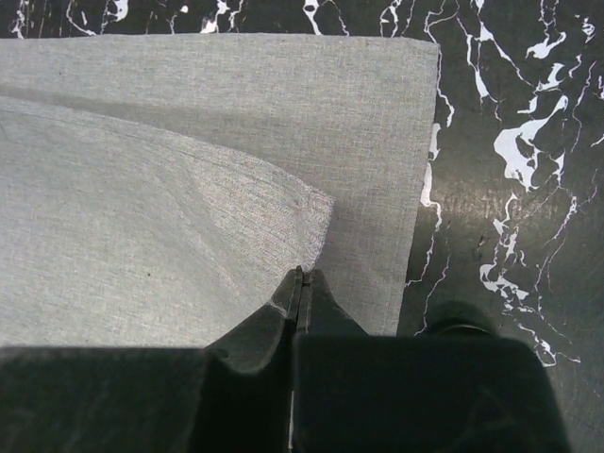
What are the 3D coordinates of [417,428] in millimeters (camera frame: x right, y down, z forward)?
(8, 15, 29)

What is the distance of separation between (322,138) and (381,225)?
0.231 feet

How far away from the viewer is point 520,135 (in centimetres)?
23.8

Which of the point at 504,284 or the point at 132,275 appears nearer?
the point at 504,284

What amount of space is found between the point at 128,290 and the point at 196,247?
0.069m

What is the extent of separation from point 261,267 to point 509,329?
159mm

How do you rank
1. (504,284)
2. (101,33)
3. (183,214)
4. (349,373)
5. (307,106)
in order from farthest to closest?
(101,33)
(183,214)
(307,106)
(504,284)
(349,373)

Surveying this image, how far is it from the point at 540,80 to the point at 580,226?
0.089 metres

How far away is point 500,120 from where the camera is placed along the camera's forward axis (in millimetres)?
242

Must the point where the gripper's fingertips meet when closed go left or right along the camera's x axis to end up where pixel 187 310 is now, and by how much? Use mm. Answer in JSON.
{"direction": "left", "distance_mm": 85}

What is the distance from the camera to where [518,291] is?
23.8cm

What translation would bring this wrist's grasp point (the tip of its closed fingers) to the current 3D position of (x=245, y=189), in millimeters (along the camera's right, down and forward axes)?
(-37, -44, 124)

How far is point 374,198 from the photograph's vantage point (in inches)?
10.38

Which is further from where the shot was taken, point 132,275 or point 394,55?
point 132,275

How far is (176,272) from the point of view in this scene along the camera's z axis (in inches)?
12.13

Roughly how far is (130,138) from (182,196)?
0.212 ft

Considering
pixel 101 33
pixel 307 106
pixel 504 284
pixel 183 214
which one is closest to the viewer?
pixel 504 284

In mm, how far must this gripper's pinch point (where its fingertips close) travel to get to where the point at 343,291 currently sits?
127

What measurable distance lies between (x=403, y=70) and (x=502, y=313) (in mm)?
163

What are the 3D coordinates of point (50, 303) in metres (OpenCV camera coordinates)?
(-0.204, 0.063, 0.341)

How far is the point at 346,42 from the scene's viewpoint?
27.0cm

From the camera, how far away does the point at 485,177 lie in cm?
24.4

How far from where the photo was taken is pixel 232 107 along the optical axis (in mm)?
294

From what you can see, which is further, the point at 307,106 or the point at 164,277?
the point at 164,277

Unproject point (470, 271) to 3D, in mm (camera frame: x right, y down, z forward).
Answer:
(104, 28, 247)

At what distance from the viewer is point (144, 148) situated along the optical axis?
310 mm

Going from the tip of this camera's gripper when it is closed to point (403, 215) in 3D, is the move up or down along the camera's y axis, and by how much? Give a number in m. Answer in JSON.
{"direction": "up", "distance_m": 0.026}
